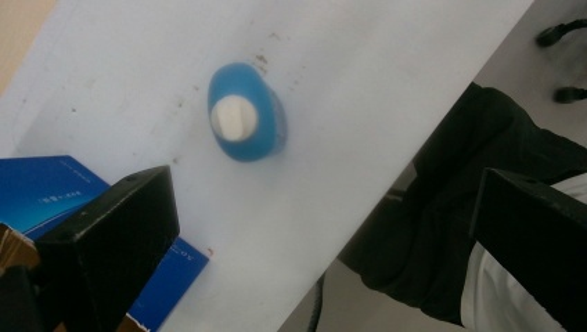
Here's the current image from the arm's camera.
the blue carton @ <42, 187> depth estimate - 330 mm
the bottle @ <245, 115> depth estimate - 211 mm
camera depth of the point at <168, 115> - 406 mm
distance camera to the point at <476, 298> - 452 mm
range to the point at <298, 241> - 419 mm
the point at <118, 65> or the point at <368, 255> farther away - the point at <368, 255>
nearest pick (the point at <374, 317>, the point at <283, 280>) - the point at <283, 280>
